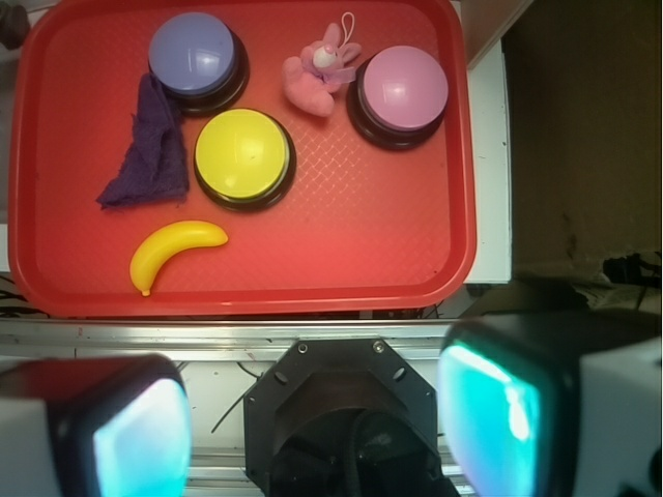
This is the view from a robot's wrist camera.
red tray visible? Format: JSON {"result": true}
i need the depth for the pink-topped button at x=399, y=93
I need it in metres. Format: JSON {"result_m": 0.273}
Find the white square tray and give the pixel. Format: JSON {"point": null}
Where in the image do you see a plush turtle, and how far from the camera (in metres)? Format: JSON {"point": null, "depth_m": null}
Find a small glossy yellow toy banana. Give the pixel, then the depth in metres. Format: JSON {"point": [174, 251], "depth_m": 0.280}
